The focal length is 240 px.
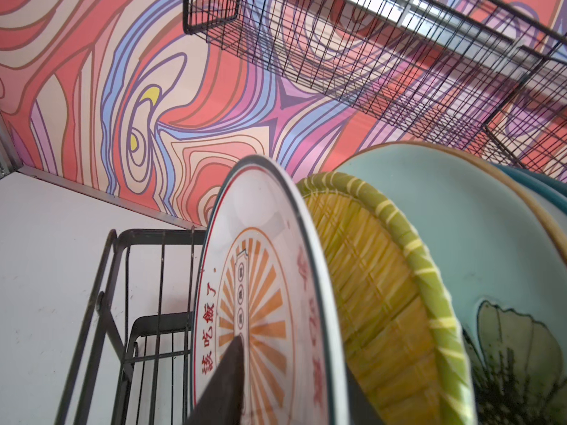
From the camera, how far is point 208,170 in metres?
0.475

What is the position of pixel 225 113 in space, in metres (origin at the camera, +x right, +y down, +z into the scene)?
(-0.101, -0.160, 0.408)

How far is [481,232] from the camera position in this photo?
105mm

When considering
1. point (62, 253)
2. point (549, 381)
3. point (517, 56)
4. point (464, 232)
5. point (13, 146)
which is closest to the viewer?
point (549, 381)

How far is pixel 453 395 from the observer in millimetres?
70

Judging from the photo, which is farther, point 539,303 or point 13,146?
point 13,146

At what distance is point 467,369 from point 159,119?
49.2cm

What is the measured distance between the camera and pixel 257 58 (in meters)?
0.357

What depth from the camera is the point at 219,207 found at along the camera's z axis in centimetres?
15.3

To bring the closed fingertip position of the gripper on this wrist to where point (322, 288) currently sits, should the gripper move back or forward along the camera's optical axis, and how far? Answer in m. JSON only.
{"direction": "back", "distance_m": 0.034}

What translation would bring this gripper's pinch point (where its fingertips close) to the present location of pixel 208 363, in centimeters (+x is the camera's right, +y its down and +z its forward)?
(-4.6, 4.2, 6.1)

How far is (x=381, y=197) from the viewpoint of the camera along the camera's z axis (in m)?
0.103

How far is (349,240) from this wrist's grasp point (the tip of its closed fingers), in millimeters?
57

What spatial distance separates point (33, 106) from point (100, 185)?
167 millimetres

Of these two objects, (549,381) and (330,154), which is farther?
(330,154)

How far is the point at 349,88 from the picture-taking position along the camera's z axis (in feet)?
1.212

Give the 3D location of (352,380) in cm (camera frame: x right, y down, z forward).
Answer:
(2.0, 4.5, 6.8)

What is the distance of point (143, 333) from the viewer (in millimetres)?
310

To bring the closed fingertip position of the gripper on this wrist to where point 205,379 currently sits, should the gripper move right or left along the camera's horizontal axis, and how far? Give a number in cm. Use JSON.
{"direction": "left", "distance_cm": 4.6}

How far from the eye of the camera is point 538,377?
3.43 inches

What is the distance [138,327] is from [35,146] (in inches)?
18.03

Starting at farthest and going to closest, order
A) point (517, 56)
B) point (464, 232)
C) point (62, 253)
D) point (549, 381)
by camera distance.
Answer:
1. point (62, 253)
2. point (517, 56)
3. point (464, 232)
4. point (549, 381)

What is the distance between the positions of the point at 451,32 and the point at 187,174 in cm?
45.6

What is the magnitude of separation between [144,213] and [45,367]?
0.288m

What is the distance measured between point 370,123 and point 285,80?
153 mm

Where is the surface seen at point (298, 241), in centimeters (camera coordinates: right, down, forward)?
(0.5, 0.9, 7.4)

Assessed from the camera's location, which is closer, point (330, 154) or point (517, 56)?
point (517, 56)
